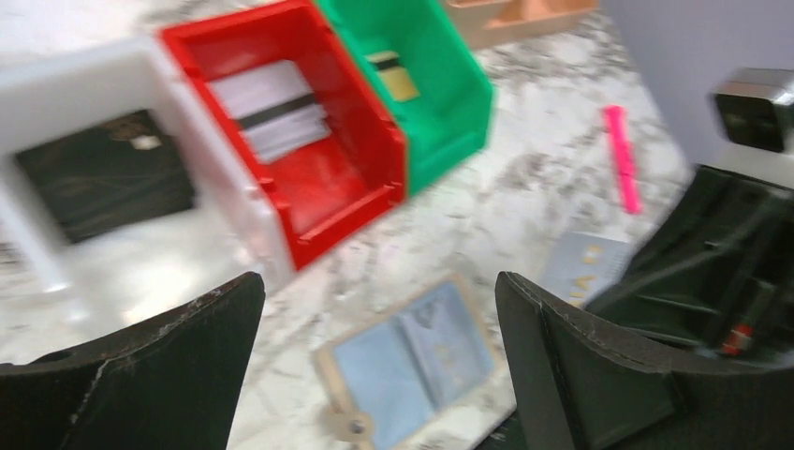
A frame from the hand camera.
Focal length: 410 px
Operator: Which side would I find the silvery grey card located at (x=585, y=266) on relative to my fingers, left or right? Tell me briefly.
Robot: Right!
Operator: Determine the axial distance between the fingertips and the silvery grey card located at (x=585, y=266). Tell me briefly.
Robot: 19.2 centimetres from the fingertips.
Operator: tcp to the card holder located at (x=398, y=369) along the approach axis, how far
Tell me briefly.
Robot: Estimated 5.0 centimetres.
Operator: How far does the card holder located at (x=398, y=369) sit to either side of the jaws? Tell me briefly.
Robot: Around 0.5 centimetres right.
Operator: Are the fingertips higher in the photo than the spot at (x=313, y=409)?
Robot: Yes.
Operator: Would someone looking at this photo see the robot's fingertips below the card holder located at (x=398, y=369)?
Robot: No.
